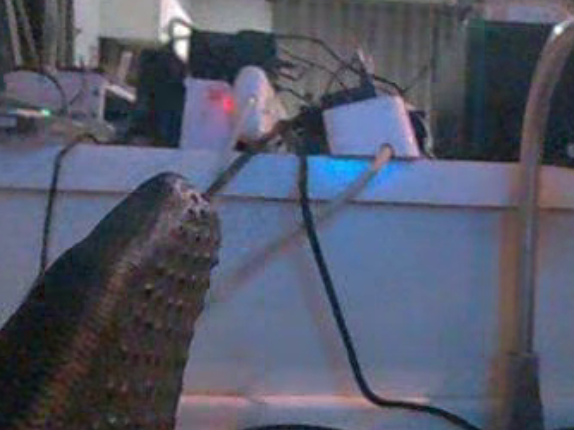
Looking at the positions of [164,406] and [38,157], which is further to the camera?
[38,157]

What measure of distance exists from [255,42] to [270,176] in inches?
5.00

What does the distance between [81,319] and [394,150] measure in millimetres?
469

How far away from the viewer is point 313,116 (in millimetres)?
551

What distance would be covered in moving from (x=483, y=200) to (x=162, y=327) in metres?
0.49

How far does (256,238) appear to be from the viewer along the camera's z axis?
553 mm

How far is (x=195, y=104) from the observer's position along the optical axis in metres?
0.60

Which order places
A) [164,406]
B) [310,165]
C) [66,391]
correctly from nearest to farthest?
[66,391] → [164,406] → [310,165]

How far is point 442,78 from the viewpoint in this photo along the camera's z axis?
0.76 meters

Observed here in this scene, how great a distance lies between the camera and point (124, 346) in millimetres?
76

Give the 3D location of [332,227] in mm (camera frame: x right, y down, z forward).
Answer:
(36, 9, 555)

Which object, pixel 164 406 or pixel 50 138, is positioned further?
pixel 50 138

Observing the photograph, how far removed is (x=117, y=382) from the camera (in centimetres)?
7.5

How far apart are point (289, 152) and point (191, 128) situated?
10.2 centimetres

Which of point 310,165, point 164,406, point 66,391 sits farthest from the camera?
point 310,165

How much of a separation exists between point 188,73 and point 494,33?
0.932 feet

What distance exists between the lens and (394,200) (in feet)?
1.80

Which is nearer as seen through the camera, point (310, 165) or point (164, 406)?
point (164, 406)

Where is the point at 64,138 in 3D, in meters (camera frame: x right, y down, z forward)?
(-0.167, -0.059, 0.550)

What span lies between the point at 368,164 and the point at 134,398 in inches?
18.37

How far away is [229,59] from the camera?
0.59 metres

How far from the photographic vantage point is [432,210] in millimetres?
554

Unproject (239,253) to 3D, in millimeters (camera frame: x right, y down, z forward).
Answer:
(-36, 29, 553)
